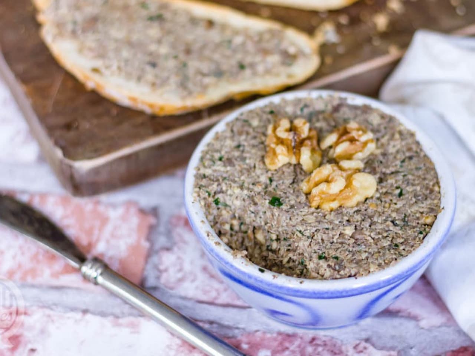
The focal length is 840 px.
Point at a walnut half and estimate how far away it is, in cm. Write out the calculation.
Position in the image: (337, 187)
Endpoints: (301, 188), (376, 186)
Size in pixels = sqrt((376 - 301)**2 + (188 - 186)**2) = 75 px
Actual size ~ 2.9 cm
Depth = focal length * actual size / size in pixels = 840 * 2.9 / 75 = 32.5 cm
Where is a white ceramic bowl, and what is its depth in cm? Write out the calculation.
Position in the image: (310, 291)
Endpoints: (210, 261), (446, 234)
Size in pixels = sqrt((446 - 210)**2 + (261 - 234)**2) = 238 px
Actual size ~ 9.2 cm
Depth = focal length * actual size / size in pixels = 840 * 9.2 / 238 = 32.5 cm
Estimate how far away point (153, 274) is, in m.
0.379
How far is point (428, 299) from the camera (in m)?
0.369
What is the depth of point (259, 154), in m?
0.356
